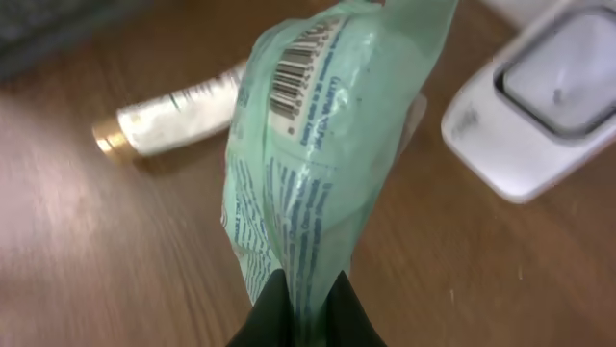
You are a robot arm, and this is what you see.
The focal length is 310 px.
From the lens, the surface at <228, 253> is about 28.2 cm away.
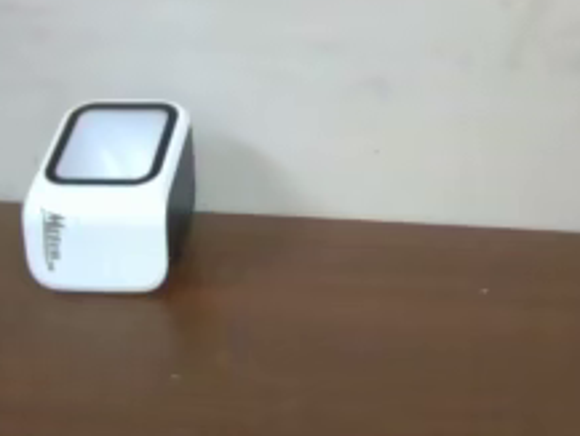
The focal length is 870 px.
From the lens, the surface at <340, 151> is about 63.1 cm away.
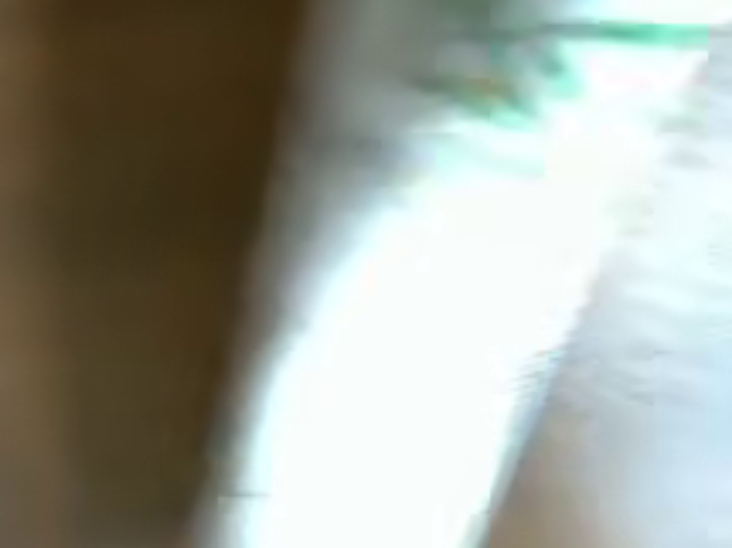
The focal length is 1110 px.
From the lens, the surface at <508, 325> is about 15.4 cm away.
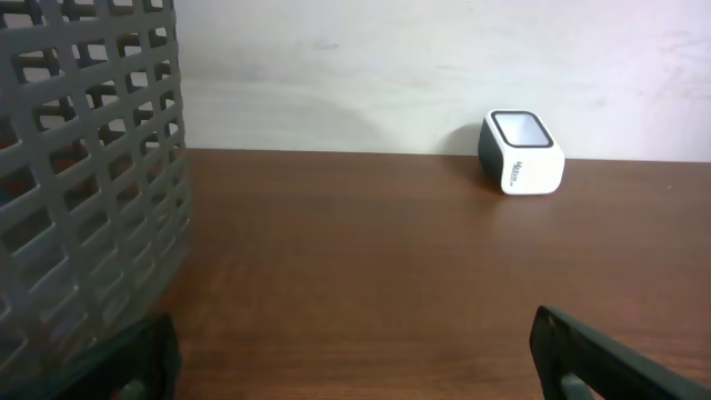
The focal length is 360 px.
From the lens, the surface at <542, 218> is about 46.6 cm away.
